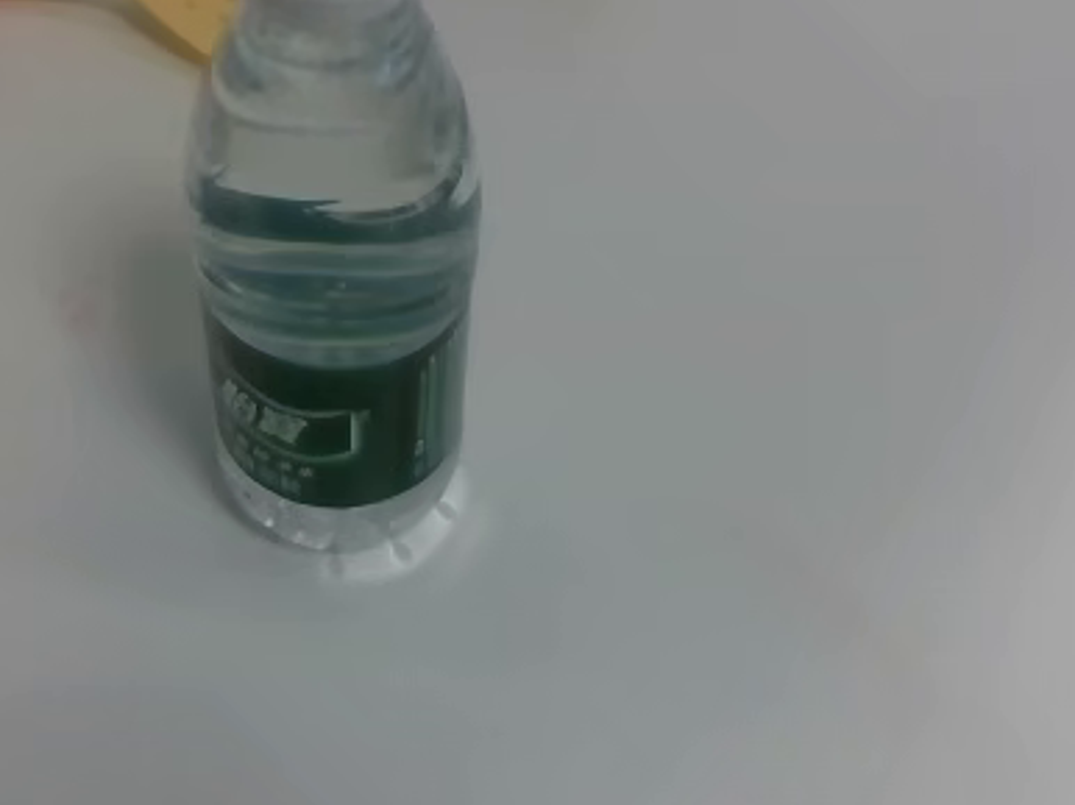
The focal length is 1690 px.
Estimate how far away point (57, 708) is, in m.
0.389
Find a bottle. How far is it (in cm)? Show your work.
Pixel: (335, 201)
Edge pixels: (190, 203), (477, 203)
Apparent span = 477 - 190 = 287 px
True span ≈ 5.7 cm
Distance = focal length · true span / apparent span = 1690 · 5.7 / 287 = 33.6 cm
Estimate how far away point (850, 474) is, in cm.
45.4
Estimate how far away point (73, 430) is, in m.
0.432
